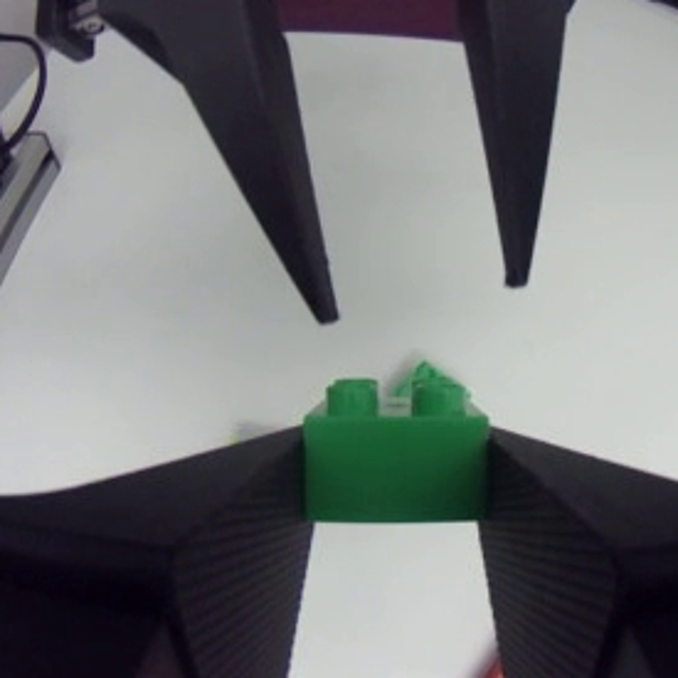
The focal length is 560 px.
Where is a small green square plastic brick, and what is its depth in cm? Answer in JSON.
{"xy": [395, 449], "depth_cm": 9.1}
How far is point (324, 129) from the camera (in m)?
0.413
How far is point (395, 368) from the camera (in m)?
0.303
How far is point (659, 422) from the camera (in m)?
0.297
